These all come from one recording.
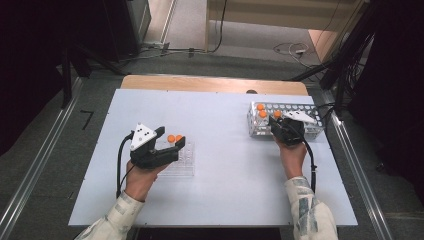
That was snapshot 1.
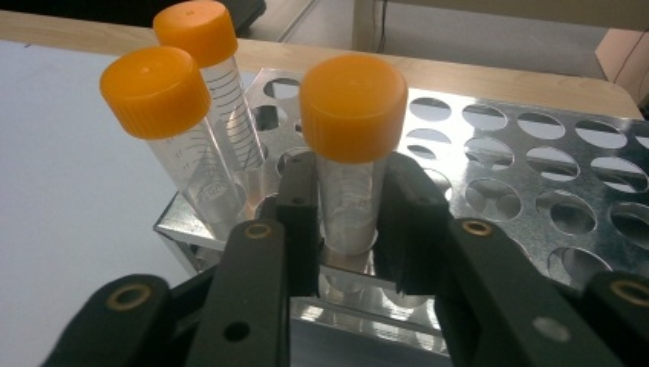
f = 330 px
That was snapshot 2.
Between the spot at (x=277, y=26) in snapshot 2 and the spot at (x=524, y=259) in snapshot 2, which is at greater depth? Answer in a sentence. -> Measured from the camera, the farther of the spot at (x=277, y=26) in snapshot 2 and the spot at (x=524, y=259) in snapshot 2 is the spot at (x=277, y=26) in snapshot 2.
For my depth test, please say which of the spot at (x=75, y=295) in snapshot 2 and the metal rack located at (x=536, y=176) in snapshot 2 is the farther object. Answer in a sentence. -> Of the pair the spot at (x=75, y=295) in snapshot 2 and the metal rack located at (x=536, y=176) in snapshot 2, the one farther out is the spot at (x=75, y=295) in snapshot 2.
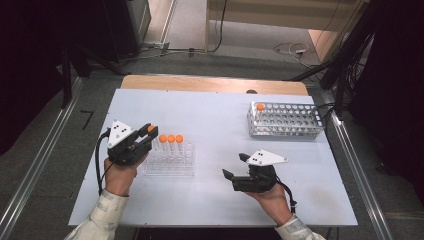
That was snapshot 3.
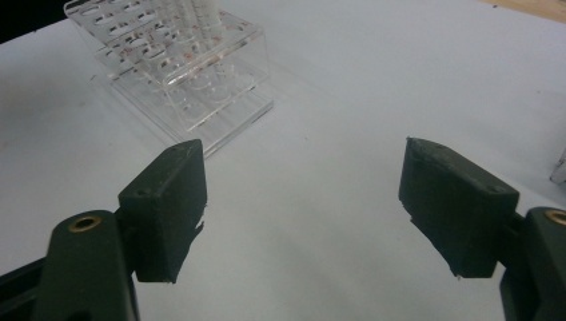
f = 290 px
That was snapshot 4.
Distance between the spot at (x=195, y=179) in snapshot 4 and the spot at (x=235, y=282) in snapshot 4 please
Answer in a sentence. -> From the spot at (x=195, y=179) in snapshot 4 to the spot at (x=235, y=282) in snapshot 4 it is 10.0cm.
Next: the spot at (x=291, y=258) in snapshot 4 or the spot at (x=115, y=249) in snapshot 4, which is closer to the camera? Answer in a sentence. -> In the depth comparison of the spot at (x=291, y=258) in snapshot 4 and the spot at (x=115, y=249) in snapshot 4, the closer one is the spot at (x=115, y=249) in snapshot 4.
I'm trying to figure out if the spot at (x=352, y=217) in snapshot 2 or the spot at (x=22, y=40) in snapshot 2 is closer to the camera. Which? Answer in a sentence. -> Measured from the camera, the closer of the spot at (x=352, y=217) in snapshot 2 and the spot at (x=22, y=40) in snapshot 2 is the spot at (x=352, y=217) in snapshot 2.
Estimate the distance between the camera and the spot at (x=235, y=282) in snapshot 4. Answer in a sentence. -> The distance from the camera to the spot at (x=235, y=282) in snapshot 4 comes out to 16.6cm.
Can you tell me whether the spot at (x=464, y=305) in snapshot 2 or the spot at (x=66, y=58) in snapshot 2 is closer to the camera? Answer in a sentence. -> Comparing how far the spot at (x=464, y=305) in snapshot 2 and the spot at (x=66, y=58) in snapshot 2 are from the camera, the nearer is the spot at (x=464, y=305) in snapshot 2.
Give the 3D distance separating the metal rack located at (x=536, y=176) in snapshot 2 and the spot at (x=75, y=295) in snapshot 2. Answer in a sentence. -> Taking depth into account, the metal rack located at (x=536, y=176) in snapshot 2 and the spot at (x=75, y=295) in snapshot 2 are 22.0cm apart.
